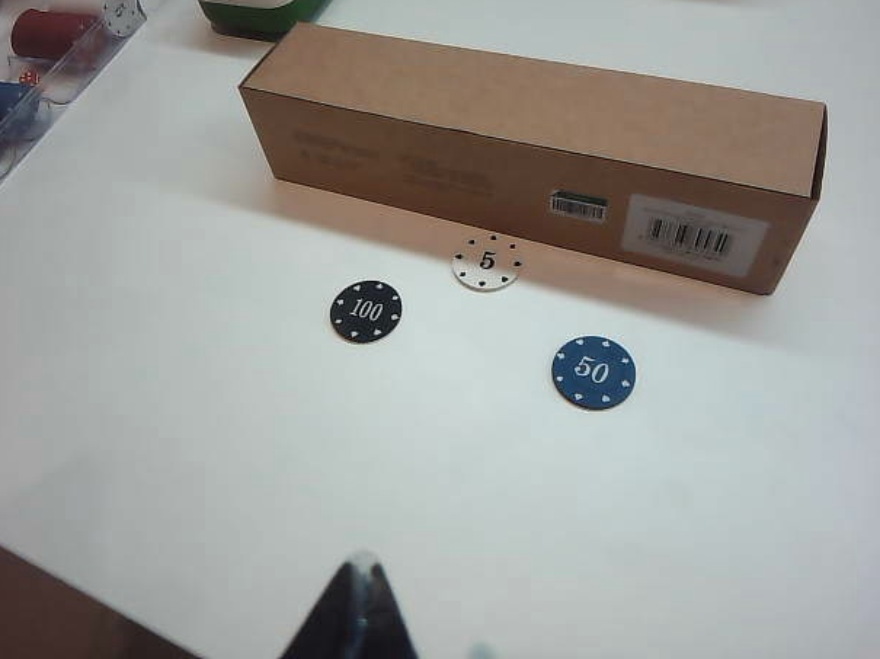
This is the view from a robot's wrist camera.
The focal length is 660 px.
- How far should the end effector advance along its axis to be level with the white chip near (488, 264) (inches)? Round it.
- 10 inches
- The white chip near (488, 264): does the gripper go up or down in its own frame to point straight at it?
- down
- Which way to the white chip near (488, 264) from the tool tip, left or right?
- right
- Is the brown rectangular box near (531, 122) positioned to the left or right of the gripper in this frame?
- right
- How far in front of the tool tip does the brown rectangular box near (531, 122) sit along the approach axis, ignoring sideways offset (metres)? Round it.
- 0.26 metres
